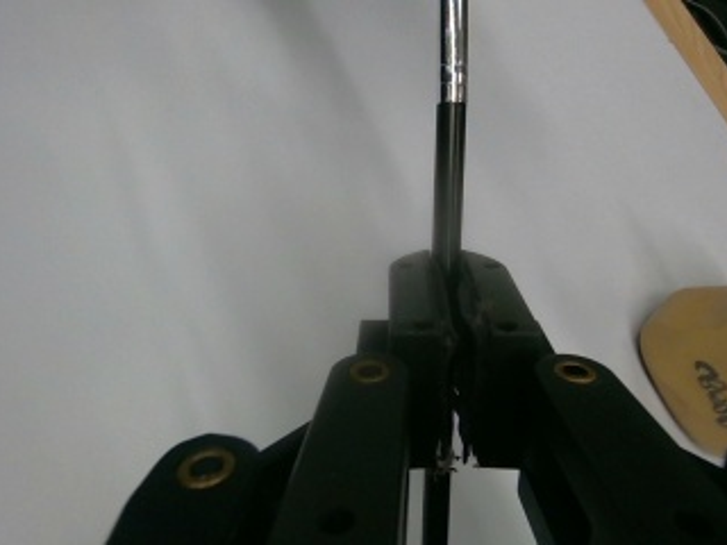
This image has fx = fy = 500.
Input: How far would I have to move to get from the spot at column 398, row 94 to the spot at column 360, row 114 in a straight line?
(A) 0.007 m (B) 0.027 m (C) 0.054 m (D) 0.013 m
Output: B
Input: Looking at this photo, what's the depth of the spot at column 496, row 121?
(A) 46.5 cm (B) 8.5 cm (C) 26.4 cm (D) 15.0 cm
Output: C
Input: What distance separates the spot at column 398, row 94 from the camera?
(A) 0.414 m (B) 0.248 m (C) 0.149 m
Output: B
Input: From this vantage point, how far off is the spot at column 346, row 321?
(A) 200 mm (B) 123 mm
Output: A
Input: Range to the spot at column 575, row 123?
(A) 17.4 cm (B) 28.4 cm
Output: B
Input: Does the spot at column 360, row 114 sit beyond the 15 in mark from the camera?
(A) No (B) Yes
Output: A
